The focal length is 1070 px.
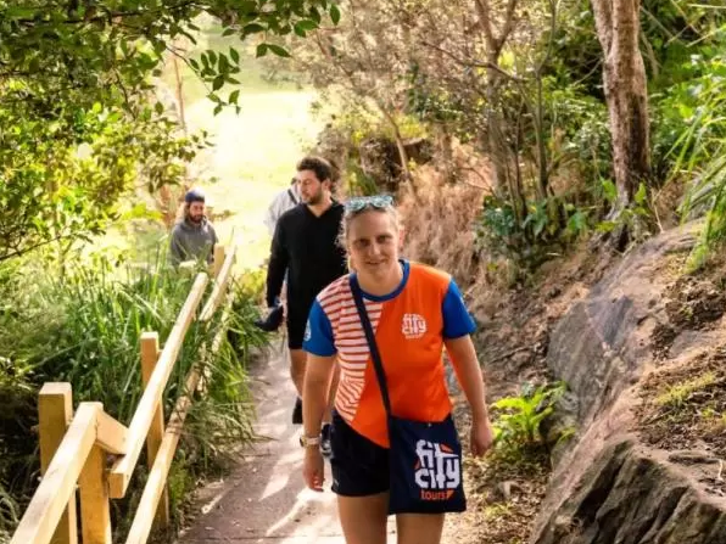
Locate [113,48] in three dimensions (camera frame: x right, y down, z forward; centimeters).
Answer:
(-74, -67, 325)

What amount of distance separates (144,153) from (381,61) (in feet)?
15.9

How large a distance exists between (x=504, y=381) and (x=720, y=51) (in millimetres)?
2999

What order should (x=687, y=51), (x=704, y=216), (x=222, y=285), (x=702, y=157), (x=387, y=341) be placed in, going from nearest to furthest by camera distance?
(x=387, y=341)
(x=704, y=216)
(x=702, y=157)
(x=222, y=285)
(x=687, y=51)

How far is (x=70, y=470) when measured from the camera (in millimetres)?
3329

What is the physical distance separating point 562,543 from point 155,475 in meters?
2.10

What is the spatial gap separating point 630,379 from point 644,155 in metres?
2.92

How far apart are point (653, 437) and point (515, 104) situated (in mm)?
6274

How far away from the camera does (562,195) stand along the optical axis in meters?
9.43

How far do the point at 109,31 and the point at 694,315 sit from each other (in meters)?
3.03

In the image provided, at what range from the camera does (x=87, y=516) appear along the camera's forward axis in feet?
13.3

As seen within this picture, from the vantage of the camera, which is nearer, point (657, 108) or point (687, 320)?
point (687, 320)

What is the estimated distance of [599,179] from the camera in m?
8.40

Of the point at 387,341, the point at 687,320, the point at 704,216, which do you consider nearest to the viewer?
the point at 387,341

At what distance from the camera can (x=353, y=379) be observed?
3.66 meters

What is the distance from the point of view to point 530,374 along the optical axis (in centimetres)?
763

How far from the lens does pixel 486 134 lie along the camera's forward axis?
1009cm

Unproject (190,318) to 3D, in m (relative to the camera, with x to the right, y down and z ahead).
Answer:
(-1.11, 0.30, 7.04)

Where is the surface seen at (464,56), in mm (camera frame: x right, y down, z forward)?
(944, -1998, 9827)

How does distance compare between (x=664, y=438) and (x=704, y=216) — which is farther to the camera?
(x=704, y=216)

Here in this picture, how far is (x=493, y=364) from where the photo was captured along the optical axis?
28.2 feet

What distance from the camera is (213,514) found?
21.2 ft

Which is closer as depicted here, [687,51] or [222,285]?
[222,285]
